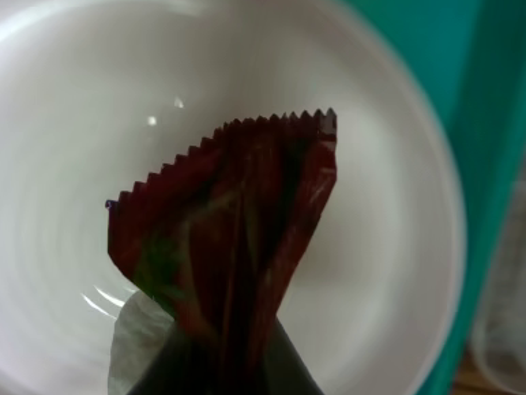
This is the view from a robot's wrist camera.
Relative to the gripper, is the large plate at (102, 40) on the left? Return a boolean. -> true
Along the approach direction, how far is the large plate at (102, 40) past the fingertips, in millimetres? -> approx. 49 mm
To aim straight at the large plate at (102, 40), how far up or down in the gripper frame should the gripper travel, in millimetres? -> 52 mm up
